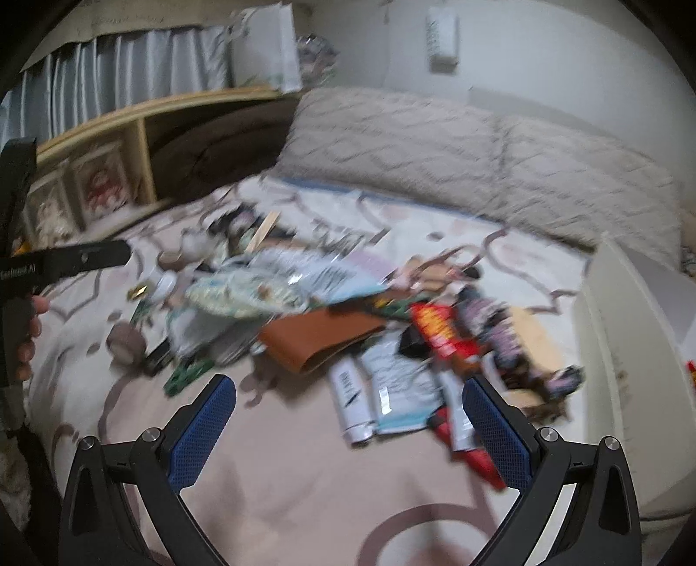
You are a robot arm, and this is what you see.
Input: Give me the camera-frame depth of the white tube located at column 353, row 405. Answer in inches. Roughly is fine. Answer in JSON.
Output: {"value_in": 7}
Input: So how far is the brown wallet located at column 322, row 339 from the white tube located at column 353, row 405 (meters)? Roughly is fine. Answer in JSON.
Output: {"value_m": 0.05}
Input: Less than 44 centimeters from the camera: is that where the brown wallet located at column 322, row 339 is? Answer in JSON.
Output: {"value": true}
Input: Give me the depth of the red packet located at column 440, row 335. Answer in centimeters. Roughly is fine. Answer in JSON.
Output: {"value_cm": 21}
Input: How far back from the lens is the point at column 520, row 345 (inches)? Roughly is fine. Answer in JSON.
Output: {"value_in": 8}
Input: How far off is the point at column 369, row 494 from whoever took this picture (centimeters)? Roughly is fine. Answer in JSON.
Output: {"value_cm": 13}
